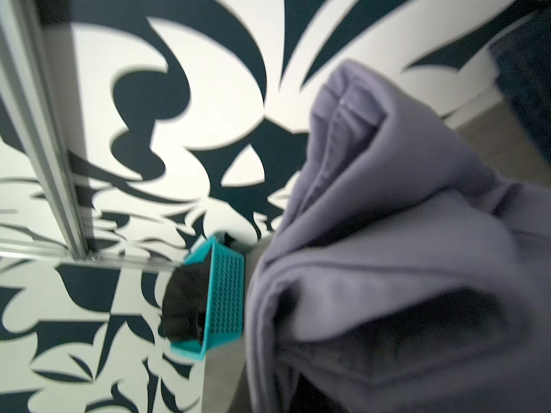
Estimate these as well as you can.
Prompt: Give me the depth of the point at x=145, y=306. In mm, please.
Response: Maybe 773 mm.

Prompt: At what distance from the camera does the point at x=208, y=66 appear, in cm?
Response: It's 24.8 cm away.

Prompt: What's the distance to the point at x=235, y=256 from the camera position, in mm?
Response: Somewhere near 620 mm.

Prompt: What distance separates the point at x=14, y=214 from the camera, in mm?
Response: 510 mm from the camera.

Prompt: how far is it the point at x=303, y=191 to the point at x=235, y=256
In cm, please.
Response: Close to 57.1 cm.

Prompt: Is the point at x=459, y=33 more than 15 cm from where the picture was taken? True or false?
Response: True.

